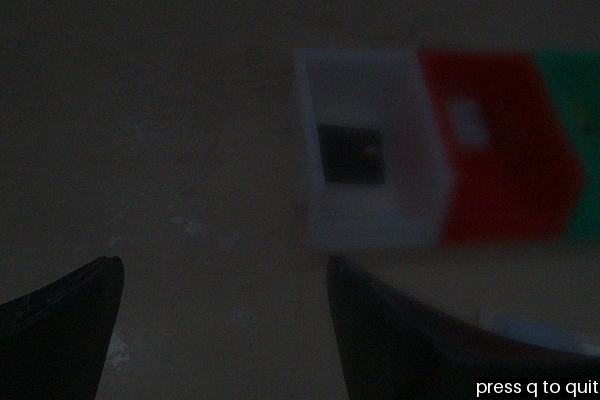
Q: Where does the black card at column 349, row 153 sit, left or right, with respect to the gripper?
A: right
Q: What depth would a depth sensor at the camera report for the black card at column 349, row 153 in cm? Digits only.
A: 41.4
